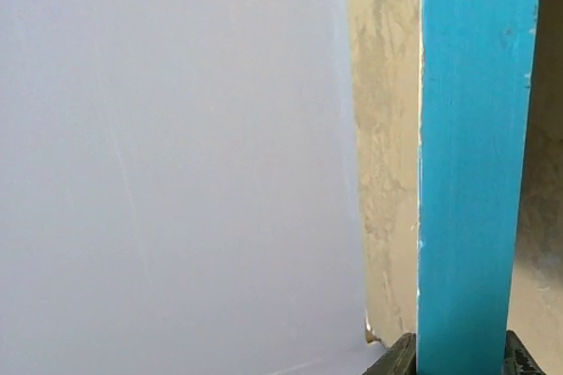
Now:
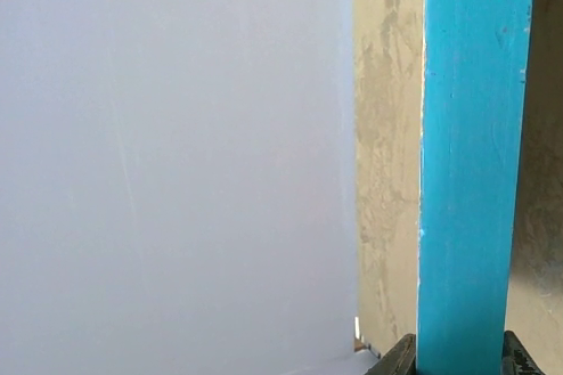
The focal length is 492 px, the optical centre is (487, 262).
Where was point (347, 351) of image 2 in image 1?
[359, 343]
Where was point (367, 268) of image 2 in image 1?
[372, 259]
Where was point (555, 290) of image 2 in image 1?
[553, 283]
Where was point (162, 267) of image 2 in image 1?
[164, 263]
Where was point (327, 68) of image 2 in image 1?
[323, 53]
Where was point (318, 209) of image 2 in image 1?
[321, 199]
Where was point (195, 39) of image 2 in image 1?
[183, 28]
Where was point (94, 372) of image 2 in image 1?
[103, 368]
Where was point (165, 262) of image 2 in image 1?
[167, 258]
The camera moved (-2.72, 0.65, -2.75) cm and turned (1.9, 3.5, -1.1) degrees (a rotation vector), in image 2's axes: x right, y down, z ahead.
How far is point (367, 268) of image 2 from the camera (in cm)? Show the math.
In image 1: (372, 259)
Lens distortion: small
Corrected for the turn = (372, 259) rotated by (-1.9, -3.5, 1.1) degrees = (340, 273)
Disparity in x = 340 - 367 = -27 px
Pixels from centre = 340 - 487 = -147 px
Depth = (focal length * move right - pixels from centre * move ahead) / disparity = (492 * (-2.72) - (-147) * (-2.75)) / (-27) = (-1338.24 - 404.25) / (-27) = -1742.49 / (-27) = 64.5 cm
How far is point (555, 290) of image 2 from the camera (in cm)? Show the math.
In image 1: (553, 283)
Lens distortion: small
Corrected for the turn = (553, 283) rotated by (-1.9, -3.5, 1.1) degrees = (522, 300)
Disparity in x = 522 - 555 = -33 px
Pixels from centre = 522 - 487 = 35 px
Depth = (focal length * move right - pixels from centre * move ahead) / disparity = (492 * (-2.72) - 35 * (-2.75)) / (-33) = (-1338.24 - (-96.25)) / (-33) = -1241.99 / (-33) = 37.6 cm
